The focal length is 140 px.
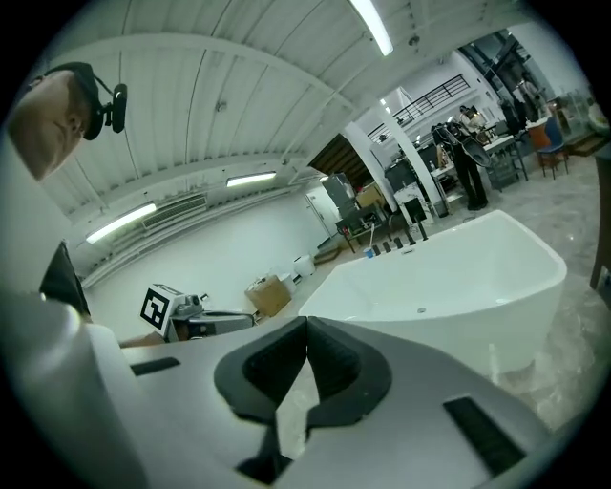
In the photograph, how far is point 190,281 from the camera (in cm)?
251.0

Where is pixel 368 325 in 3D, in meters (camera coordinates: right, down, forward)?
(0.287, 0.376, 0.599)

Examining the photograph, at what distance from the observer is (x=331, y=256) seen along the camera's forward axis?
390.1cm

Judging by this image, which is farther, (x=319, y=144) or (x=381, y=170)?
(x=381, y=170)

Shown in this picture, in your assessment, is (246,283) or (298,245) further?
(298,245)

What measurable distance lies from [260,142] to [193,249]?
2.605m

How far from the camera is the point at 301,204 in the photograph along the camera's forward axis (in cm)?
499.7

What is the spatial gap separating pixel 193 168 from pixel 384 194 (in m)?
3.658

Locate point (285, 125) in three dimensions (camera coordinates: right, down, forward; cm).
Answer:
(-37.6, -212.4, 209.9)

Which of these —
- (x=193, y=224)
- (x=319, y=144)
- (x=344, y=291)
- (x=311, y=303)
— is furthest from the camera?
(x=319, y=144)

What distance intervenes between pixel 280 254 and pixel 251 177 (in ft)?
7.124

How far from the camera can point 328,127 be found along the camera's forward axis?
2.671 m

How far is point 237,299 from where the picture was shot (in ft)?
9.820

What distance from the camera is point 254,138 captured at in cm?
201.9

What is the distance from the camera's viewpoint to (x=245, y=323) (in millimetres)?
222

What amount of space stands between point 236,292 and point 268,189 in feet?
9.866

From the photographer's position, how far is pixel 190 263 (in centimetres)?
259.8
